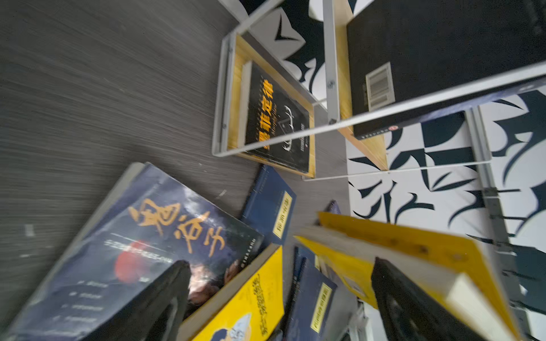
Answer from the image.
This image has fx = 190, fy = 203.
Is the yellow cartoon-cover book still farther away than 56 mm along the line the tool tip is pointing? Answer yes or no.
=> yes
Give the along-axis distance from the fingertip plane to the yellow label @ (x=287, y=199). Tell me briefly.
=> Something like 293 mm.
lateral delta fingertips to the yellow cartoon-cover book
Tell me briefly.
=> Should be 47 mm left.
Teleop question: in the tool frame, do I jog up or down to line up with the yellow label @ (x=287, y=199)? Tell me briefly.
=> The gripper should go down.
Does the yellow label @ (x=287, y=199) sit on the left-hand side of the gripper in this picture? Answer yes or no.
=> no
